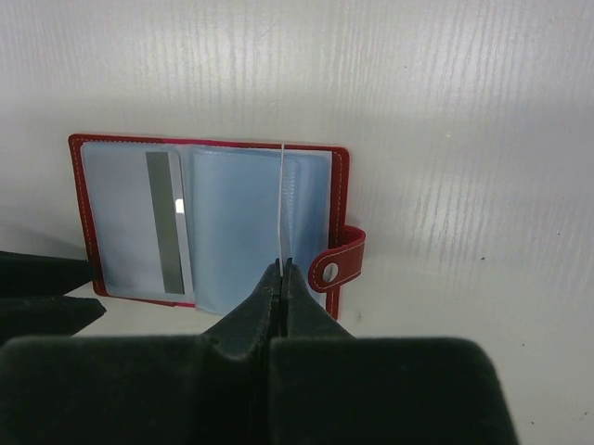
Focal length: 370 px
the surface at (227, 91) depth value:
185 mm
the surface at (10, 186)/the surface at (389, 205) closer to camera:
the surface at (389, 205)
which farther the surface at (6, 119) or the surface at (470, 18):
the surface at (6, 119)
